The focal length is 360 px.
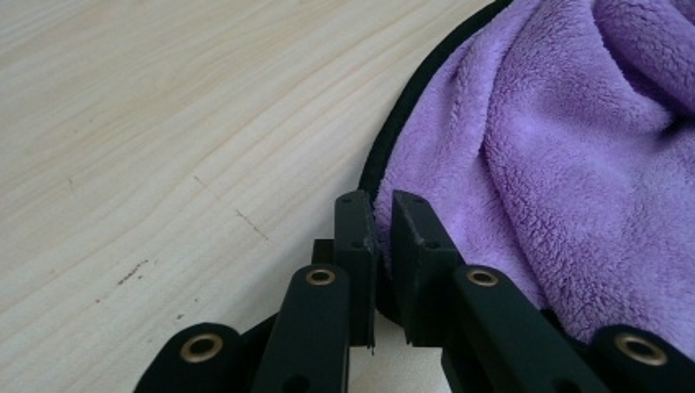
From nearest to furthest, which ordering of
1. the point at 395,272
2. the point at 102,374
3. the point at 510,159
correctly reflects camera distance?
the point at 395,272, the point at 102,374, the point at 510,159

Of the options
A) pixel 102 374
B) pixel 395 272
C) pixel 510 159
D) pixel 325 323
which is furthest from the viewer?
pixel 510 159

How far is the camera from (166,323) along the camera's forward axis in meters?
0.13

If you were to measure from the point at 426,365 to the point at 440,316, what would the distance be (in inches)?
2.32

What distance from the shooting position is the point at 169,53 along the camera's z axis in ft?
0.64

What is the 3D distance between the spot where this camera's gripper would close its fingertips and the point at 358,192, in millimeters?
12

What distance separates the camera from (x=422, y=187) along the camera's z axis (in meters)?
0.14

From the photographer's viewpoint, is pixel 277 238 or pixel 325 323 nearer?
pixel 325 323

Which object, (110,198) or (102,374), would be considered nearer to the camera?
(102,374)

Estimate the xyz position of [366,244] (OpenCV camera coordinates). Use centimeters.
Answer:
(0.4, 1.1, 8.2)

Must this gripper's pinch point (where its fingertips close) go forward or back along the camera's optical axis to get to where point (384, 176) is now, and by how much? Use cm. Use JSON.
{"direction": "forward", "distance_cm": 3.4}

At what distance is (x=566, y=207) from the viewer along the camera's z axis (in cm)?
13.2

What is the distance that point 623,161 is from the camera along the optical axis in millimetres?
161

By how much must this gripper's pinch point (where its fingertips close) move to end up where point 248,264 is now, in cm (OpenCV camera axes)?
(-4.9, 1.9, 2.6)

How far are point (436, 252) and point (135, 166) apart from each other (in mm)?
143

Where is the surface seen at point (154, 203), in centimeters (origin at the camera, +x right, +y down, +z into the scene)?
(-8.2, 0.3, 15.0)

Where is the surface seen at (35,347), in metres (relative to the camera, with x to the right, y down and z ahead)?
(-0.107, 0.052, 0.121)

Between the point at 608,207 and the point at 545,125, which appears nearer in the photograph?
the point at 608,207

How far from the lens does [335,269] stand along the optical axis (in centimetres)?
7.5

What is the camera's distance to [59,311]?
127mm

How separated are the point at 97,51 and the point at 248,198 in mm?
130

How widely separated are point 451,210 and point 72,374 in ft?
0.48

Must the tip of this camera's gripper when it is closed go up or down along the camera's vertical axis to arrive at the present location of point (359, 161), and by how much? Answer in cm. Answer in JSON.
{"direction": "up", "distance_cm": 2.4}

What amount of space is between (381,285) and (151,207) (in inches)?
4.06

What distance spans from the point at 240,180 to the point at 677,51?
0.707ft

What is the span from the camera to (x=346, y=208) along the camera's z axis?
0.10 meters

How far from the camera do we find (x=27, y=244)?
0.14 meters
